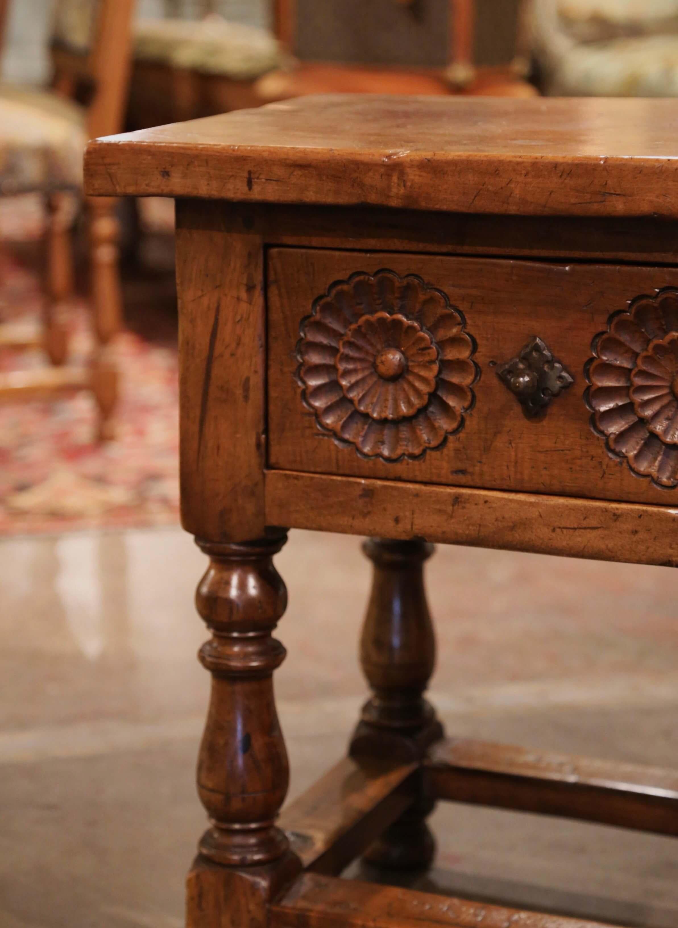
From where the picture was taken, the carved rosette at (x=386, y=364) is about 1.39 meters away.
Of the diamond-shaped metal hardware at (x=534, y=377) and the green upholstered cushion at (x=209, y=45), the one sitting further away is the green upholstered cushion.
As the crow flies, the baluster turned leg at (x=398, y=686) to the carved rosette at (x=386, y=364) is 0.54 meters.
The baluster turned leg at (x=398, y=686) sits 1.86 meters from the camera.
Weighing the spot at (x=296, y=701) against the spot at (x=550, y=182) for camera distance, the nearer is the spot at (x=550, y=182).
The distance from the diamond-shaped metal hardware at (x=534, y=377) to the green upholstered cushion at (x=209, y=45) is 3.31 meters.
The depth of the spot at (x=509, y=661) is 2.39 meters.
